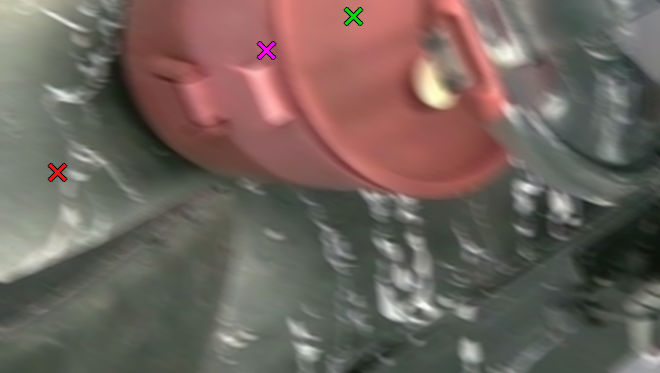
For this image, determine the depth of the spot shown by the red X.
394 mm

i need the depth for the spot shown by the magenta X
268 mm

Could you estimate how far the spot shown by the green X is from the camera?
288 mm

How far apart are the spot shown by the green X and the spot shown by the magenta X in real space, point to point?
39 mm

